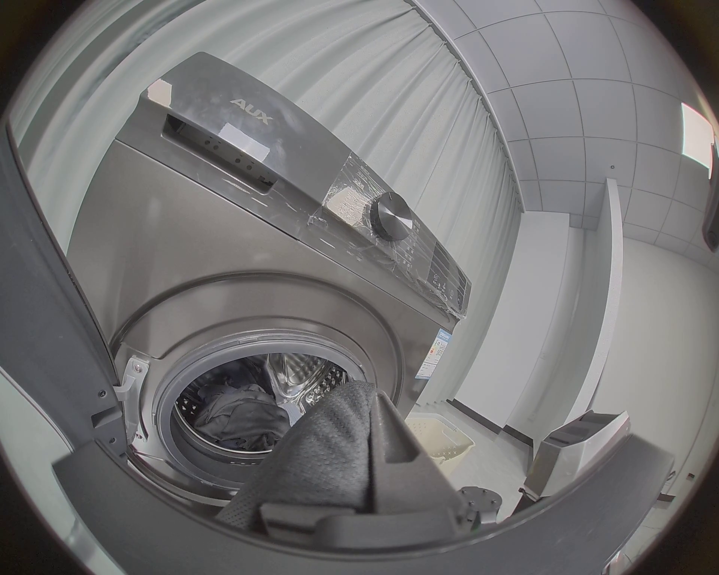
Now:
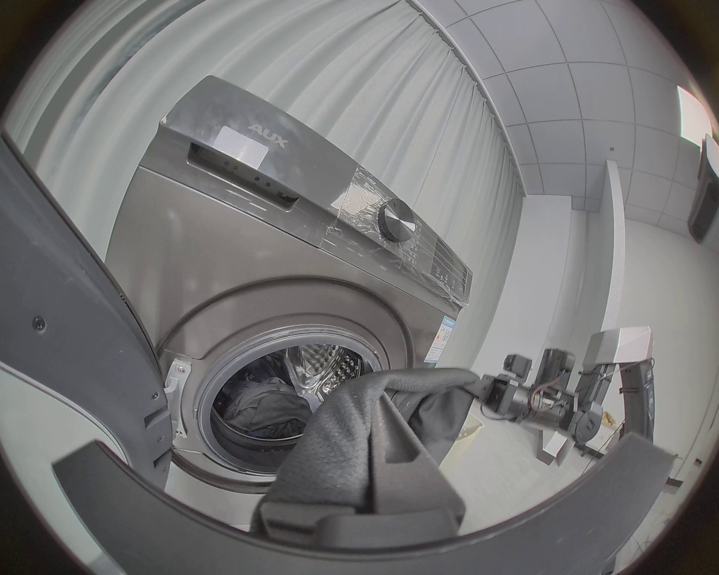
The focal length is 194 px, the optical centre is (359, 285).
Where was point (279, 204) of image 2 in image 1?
[258, 187]
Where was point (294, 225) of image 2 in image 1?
[272, 213]
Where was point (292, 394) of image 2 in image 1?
[270, 403]
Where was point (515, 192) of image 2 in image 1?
[514, 208]
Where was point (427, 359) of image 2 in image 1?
[419, 375]
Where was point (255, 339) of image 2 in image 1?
[219, 342]
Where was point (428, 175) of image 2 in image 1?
[428, 184]
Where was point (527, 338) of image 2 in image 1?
[519, 357]
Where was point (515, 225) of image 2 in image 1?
[513, 241]
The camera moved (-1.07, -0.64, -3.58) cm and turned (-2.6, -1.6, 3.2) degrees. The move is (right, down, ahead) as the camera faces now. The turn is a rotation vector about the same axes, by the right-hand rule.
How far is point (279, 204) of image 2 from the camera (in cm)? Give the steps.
In image 1: (258, 187)
Lens distortion: too large to triangulate
Depth by eye ≈ 18.1 cm
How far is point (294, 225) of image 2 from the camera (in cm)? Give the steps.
In image 1: (272, 213)
Lens distortion: too large to triangulate
Depth by eye ≈ 19.4 cm
